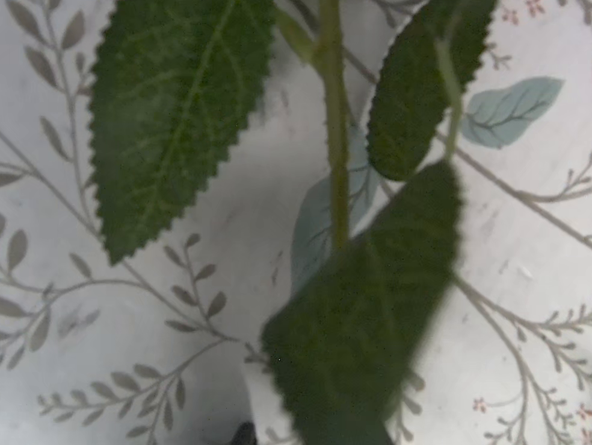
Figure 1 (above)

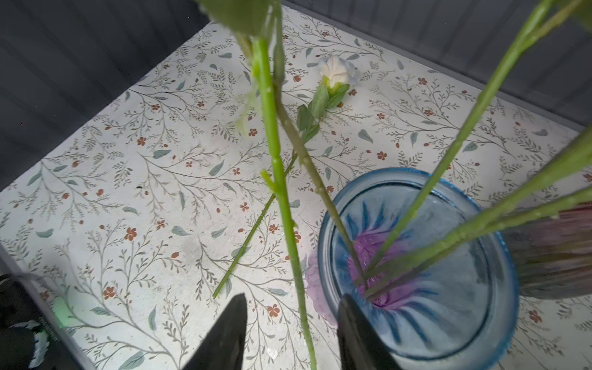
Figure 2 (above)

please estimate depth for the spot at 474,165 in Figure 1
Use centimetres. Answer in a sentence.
Measured from the camera, the spot at 474,165 in Figure 1 is 10.3 cm away.
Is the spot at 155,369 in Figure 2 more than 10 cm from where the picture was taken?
yes
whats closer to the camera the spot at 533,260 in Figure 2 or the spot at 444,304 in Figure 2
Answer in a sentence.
Of the spot at 533,260 in Figure 2 and the spot at 444,304 in Figure 2, the one in front from the camera's view is the spot at 444,304 in Figure 2.
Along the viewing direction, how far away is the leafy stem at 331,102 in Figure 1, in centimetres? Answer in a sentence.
Seen from the camera, the leafy stem at 331,102 in Figure 1 lies at a depth of 9.3 cm.
